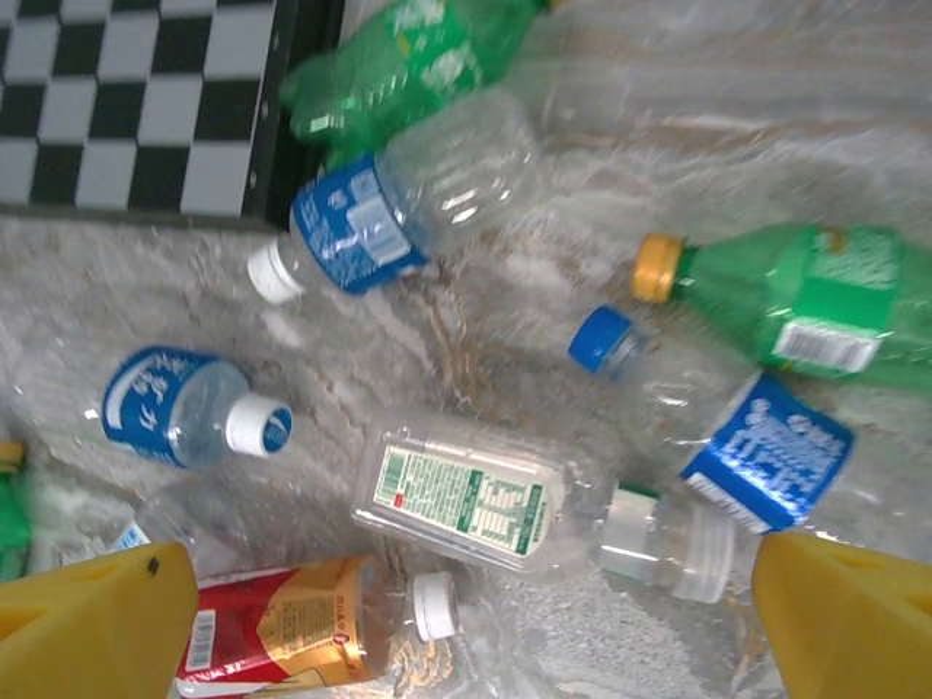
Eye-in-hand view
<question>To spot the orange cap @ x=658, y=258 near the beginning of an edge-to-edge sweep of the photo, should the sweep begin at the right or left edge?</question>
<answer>right</answer>
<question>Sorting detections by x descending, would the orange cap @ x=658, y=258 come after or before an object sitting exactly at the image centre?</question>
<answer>before</answer>
